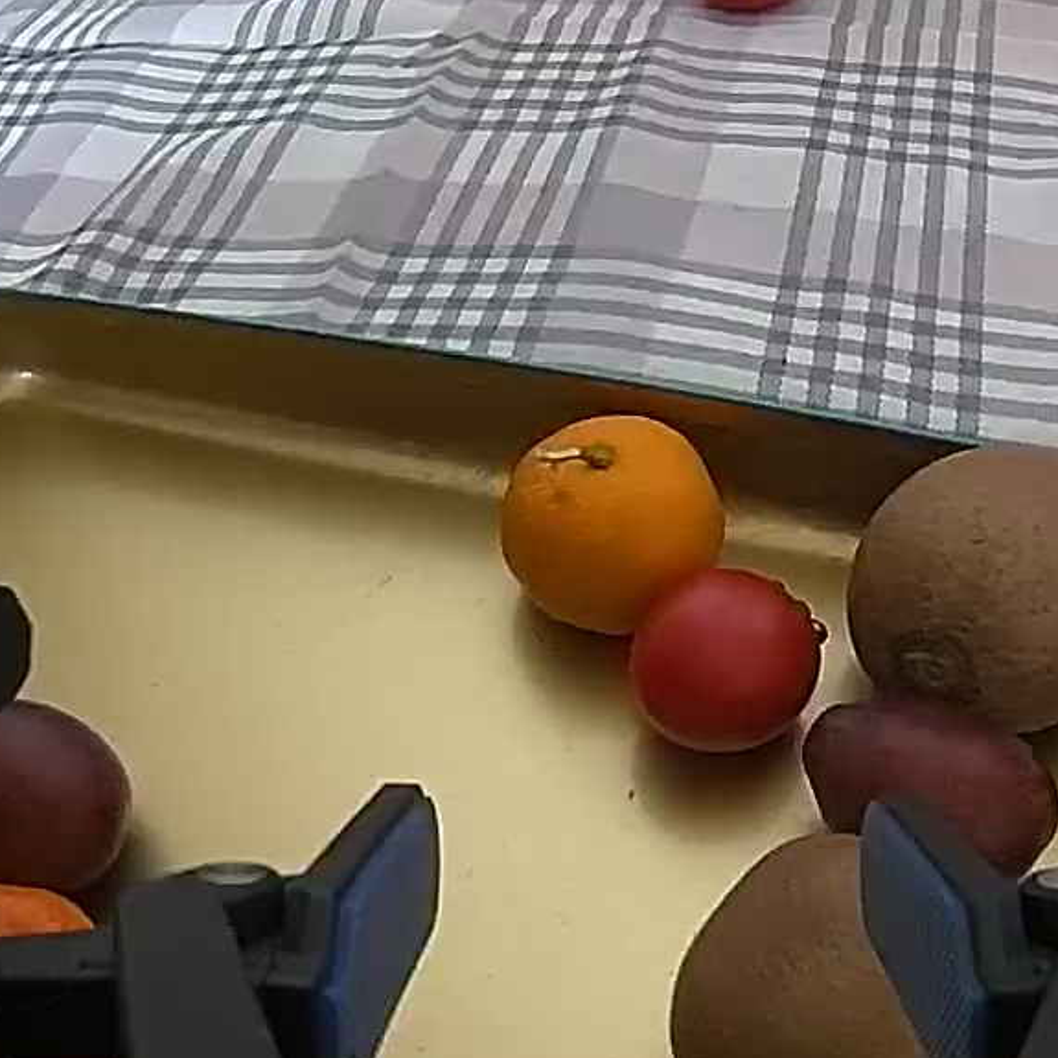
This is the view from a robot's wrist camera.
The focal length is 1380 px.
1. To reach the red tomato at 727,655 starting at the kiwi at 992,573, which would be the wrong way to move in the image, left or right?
right
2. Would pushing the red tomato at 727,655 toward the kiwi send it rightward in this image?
yes
